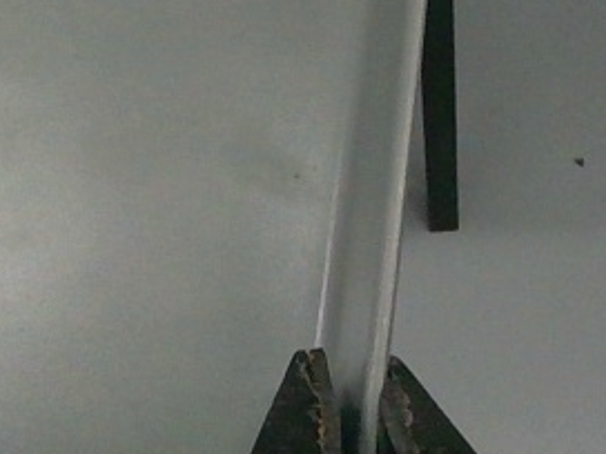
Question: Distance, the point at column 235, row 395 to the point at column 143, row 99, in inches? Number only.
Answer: 1.7

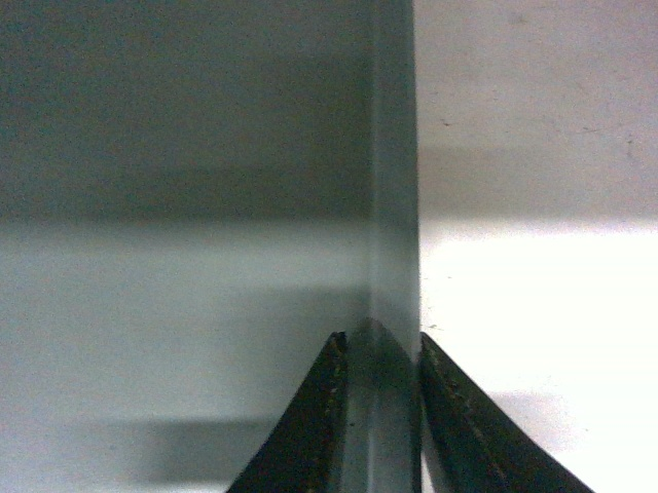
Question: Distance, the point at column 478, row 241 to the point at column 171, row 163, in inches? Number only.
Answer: 3.5

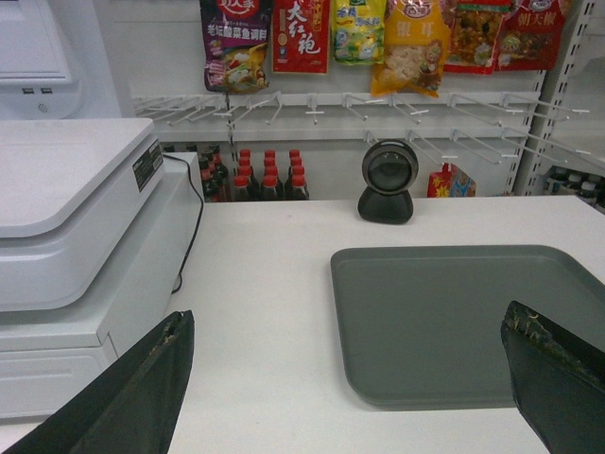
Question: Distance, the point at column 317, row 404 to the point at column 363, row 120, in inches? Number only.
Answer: 34.1

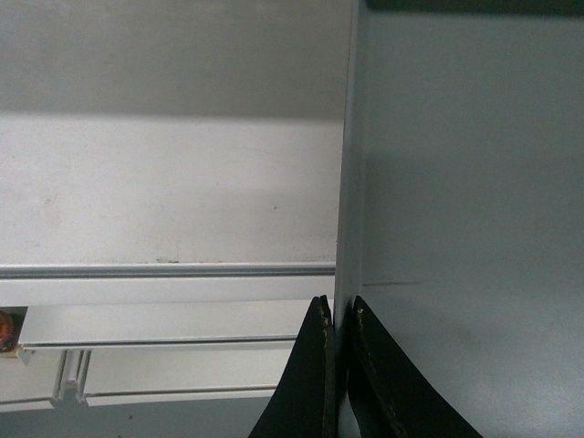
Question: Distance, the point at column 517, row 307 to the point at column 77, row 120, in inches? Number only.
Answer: 12.3

